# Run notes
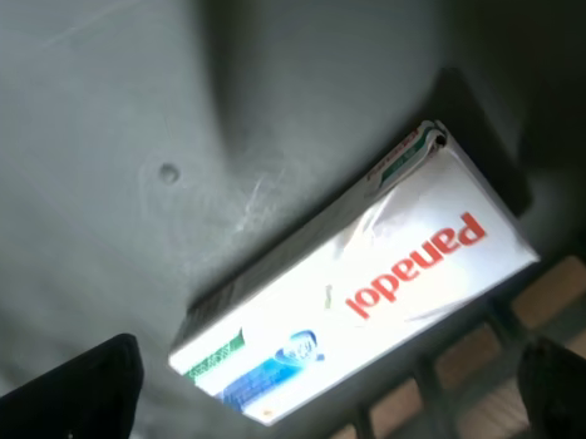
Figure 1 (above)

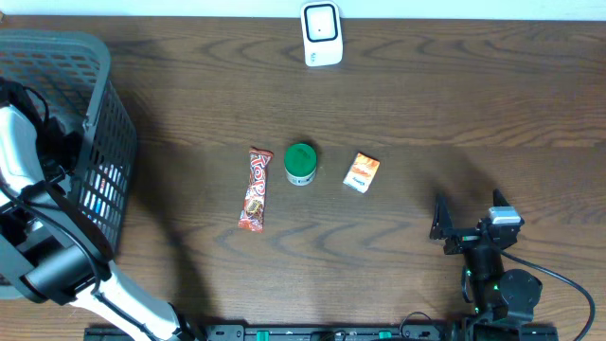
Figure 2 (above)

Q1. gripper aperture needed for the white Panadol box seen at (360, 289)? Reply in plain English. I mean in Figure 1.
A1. I'd estimate 2.0 in.

